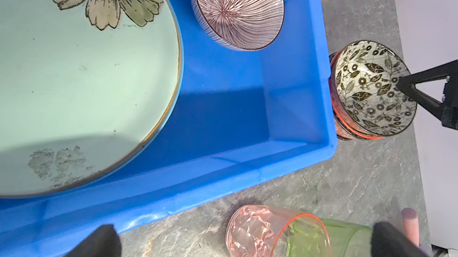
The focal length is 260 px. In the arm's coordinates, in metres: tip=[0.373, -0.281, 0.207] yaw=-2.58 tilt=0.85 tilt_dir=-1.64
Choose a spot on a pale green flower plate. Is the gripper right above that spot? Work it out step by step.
Pale green flower plate: pixel (6, 46)
Going straight down, the gripper lands at: (158, 200)
Gap right in the image ≈ -0.094 m
Gap up in the image ≈ 0.098 m
Image right, in the arm's axes = (cos(yaw), sin(yaw)) = (cos(-2.58), sin(-2.58)) = (-0.846, -0.533)
Image up, in the arm's axes = (-sin(yaw), cos(yaw)) = (0.533, -0.846)
Move = gap right * image right + gap up * image up = -0.094 * (-0.846, -0.533) + 0.098 * (0.533, -0.846) = (0.132, -0.033) m
Target = tip + move = (0.373, -0.281) + (0.132, -0.033) = (0.505, -0.314) m
Distance to move = sqrt(0.132^2 + (-0.033)^2) = 0.136 m
Lined up (within 0.02 m)? 0.136 >= 0.02, so no
